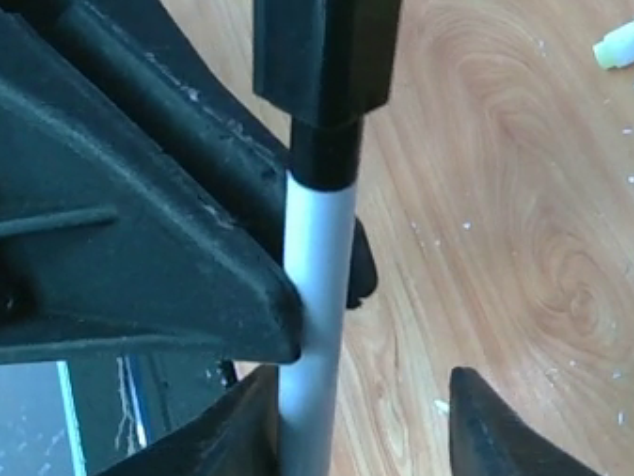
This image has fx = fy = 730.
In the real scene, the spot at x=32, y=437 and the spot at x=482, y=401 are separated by 41.0 centimetres, point to point.
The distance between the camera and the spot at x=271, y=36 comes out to 8.2 centimetres.
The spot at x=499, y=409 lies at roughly 11.3 centimetres from the camera.
